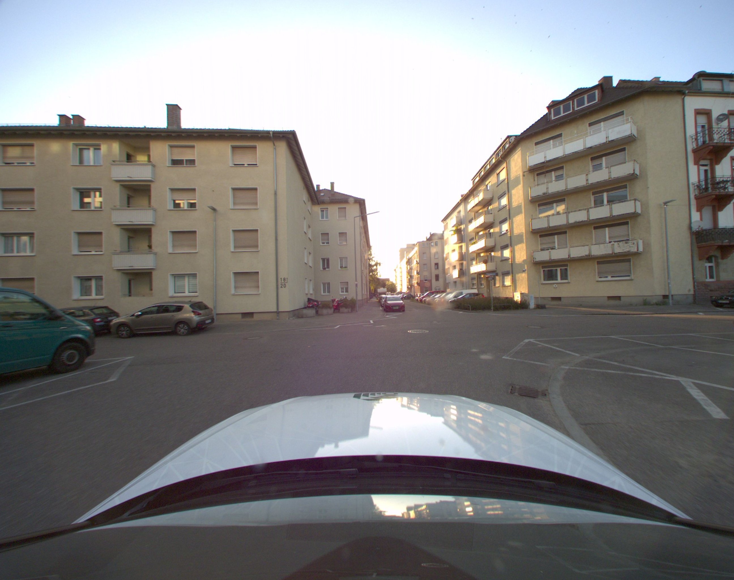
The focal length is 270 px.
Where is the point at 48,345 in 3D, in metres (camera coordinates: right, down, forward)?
(-6.82, 1.19, 5.79)

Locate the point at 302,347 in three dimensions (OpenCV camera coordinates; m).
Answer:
(-2.04, 1.73, 8.10)

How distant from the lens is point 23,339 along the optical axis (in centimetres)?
537

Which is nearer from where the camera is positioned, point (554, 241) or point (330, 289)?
point (554, 241)

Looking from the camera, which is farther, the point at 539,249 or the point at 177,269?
the point at 539,249

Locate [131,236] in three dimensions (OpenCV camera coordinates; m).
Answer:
(-16.00, -3.44, 18.29)

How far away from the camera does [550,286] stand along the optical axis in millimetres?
24281

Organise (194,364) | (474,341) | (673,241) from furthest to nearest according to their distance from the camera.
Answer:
(673,241) > (474,341) > (194,364)

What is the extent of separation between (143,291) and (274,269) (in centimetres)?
919

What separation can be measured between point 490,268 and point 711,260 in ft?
53.7

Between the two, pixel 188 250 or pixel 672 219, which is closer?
pixel 188 250

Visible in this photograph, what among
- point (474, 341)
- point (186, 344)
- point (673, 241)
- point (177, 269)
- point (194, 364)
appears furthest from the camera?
point (673, 241)

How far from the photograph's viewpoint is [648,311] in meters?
16.5

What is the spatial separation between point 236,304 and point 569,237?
2665 cm

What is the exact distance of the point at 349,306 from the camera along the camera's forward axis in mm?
23495

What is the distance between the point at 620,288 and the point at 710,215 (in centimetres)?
820

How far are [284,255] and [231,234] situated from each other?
12.1 feet

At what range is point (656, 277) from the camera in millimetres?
19848

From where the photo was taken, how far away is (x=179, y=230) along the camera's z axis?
17579 millimetres

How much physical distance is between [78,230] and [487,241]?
35.2m

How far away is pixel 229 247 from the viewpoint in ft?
58.3

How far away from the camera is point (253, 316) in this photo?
710 inches

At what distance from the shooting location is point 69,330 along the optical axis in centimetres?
627
